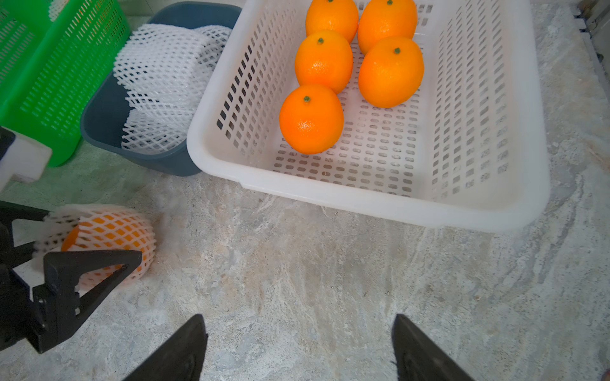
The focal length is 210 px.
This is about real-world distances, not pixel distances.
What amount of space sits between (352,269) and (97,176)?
0.383 metres

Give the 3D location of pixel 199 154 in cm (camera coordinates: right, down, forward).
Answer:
(-7.9, -3.6, 17.7)

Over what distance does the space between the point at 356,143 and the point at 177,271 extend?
0.879 ft

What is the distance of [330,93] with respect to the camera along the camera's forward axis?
0.779ft

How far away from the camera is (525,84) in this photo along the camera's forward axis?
0.165 meters

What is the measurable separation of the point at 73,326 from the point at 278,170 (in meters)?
0.231

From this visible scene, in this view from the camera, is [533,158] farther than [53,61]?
No

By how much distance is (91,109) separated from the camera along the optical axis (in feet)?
0.896

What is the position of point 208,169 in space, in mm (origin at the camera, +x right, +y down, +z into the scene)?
(-70, -24, 174)

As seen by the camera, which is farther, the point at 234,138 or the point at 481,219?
the point at 234,138

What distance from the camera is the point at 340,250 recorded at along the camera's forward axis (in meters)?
0.243

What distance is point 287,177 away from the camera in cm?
16.2

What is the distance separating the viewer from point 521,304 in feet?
0.682

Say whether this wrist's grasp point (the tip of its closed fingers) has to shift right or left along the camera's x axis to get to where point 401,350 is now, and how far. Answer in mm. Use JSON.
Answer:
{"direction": "right", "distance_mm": 42}

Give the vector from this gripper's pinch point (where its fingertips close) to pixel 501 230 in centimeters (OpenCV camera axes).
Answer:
(13.1, -3.4, 4.1)

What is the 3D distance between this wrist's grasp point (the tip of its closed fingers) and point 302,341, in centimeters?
14.8

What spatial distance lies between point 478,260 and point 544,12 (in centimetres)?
38.1

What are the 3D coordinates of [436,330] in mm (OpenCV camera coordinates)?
(138, 117, 208)

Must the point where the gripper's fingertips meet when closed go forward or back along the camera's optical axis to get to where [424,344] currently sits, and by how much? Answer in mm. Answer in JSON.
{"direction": "back", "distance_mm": 21}

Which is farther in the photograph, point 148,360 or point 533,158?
point 533,158

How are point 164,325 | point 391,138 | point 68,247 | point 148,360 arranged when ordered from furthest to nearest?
1. point 391,138
2. point 164,325
3. point 68,247
4. point 148,360

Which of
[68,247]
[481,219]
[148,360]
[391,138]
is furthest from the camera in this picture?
[391,138]

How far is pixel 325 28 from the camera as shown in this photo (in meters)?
0.287

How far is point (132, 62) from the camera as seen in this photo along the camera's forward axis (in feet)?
0.816

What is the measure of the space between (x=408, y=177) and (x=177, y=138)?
0.295 metres

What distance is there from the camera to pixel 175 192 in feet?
0.962
